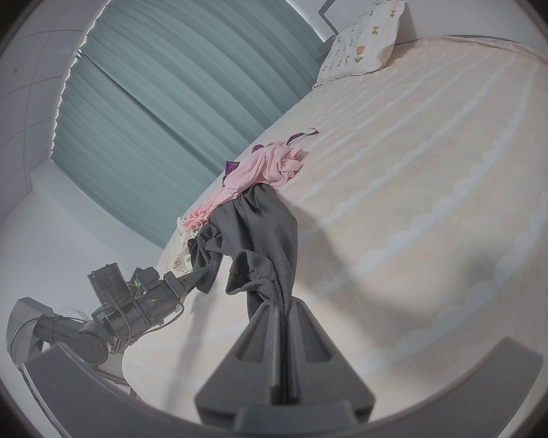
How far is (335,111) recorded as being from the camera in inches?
15.73

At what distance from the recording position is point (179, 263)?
40.6 centimetres

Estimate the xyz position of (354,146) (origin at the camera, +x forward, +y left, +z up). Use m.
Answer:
(0.245, -0.138, 0.125)

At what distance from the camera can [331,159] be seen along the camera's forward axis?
0.27 m

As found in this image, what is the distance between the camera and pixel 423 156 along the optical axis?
0.14m

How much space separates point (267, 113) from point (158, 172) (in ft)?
4.30

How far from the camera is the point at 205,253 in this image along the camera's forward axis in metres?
0.36

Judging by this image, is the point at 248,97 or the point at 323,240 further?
the point at 248,97

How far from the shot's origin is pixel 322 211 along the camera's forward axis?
21.2 centimetres

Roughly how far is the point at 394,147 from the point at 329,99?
491 millimetres

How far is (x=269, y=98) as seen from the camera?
4.006 feet

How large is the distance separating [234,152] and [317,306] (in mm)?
1611

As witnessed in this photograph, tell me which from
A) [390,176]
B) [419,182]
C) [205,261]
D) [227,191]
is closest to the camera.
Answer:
[419,182]

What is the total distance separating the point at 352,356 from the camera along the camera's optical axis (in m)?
0.09

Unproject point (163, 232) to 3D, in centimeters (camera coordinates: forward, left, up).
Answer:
(208.5, 161.7, -20.6)

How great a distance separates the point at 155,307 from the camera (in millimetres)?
208

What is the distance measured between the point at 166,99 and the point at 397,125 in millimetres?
1775

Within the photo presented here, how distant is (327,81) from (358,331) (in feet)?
3.64

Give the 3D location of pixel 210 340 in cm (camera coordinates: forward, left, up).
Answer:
(20.9, 10.2, -19.3)

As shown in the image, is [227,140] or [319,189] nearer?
[319,189]

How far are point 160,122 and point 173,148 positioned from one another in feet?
0.95

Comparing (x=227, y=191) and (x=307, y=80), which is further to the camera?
(x=307, y=80)

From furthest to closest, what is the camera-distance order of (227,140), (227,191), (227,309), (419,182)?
(227,140)
(227,191)
(227,309)
(419,182)
